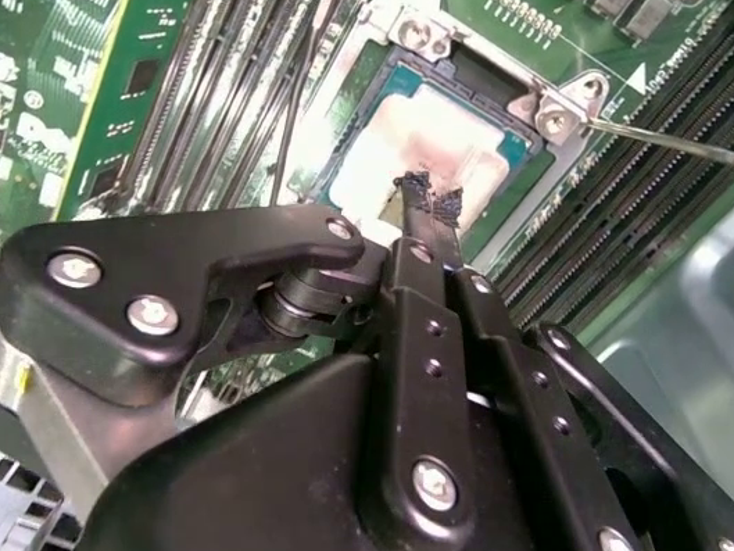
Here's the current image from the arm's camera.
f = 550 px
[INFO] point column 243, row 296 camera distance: 10.1 cm
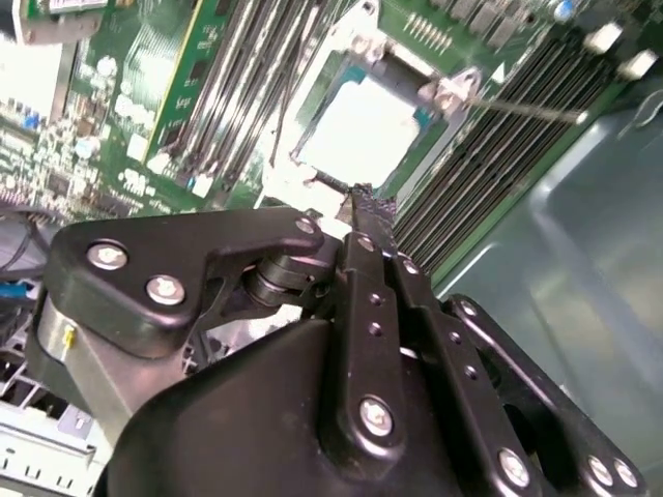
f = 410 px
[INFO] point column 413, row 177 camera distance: 21.4 cm
